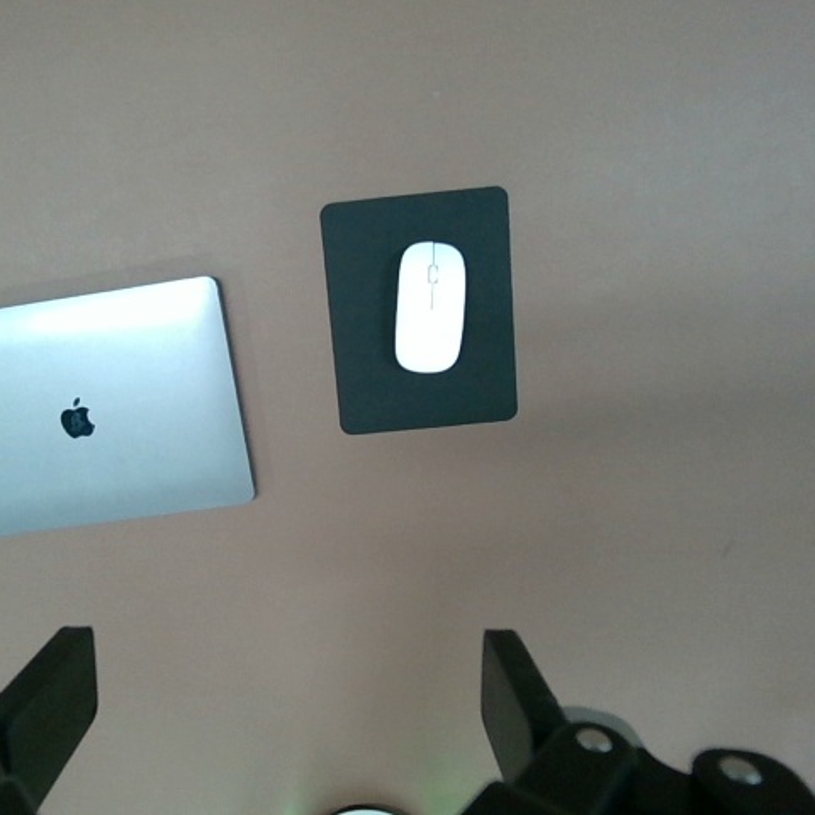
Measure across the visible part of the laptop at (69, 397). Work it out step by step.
Actual span: about 21.3 cm
Opposite edges: (54, 301), (90, 524)
Span in pixels = sqrt((90 - 54)^2 + (524 - 301)^2) = 226 px
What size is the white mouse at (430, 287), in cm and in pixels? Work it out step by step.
Actual span: about 11.2 cm
Opposite edges: (430, 241), (430, 372)
Span in pixels = 372 - 241 = 131 px
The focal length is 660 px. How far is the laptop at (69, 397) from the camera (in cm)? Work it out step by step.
Depth = focal length * actual span / span in pixels = 660 * 21.3 / 226 = 62.2 cm
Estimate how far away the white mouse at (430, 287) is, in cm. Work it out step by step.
Depth = focal length * actual span / span in pixels = 660 * 11.2 / 131 = 56.4 cm
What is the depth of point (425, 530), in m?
0.64
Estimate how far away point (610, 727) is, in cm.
10.8
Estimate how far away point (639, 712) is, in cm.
67.9
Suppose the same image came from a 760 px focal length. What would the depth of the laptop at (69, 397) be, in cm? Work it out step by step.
Depth = focal length * actual span / span in pixels = 760 * 21.3 / 226 = 71.6 cm
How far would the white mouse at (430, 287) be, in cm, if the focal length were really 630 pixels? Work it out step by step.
Depth = focal length * actual span / span in pixels = 630 * 11.2 / 131 = 53.9 cm
